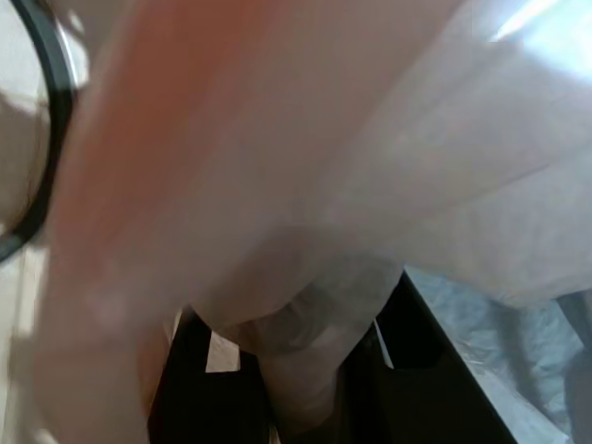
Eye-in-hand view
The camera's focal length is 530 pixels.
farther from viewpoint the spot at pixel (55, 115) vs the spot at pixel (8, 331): spot at pixel (8, 331)
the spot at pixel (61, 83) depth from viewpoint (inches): 12.0
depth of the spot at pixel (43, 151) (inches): 12.8
